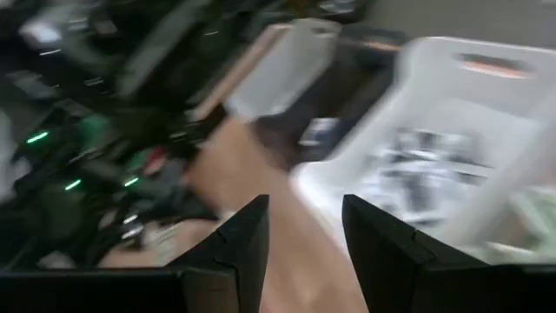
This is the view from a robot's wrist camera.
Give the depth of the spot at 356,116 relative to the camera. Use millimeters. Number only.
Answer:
291
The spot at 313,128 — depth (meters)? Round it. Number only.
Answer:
0.43
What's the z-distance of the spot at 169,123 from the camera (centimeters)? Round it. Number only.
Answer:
68
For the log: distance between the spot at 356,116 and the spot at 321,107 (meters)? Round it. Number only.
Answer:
0.14
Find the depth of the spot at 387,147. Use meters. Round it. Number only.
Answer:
0.31
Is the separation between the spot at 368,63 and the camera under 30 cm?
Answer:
No.
